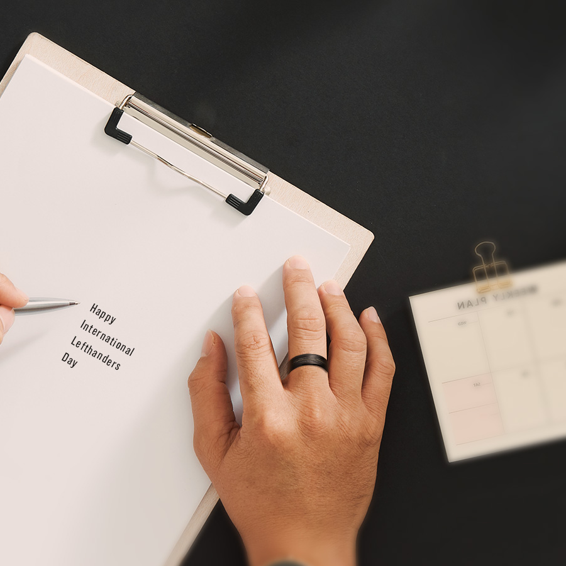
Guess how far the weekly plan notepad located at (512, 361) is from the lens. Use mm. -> 378 mm
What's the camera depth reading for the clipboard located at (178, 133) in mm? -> 372 mm
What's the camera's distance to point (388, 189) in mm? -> 381 mm
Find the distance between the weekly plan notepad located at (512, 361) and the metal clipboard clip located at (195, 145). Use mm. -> 235 mm
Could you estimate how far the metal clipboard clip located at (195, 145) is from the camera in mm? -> 372 mm
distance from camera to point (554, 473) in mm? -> 390 mm
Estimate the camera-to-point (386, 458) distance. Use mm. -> 390 mm
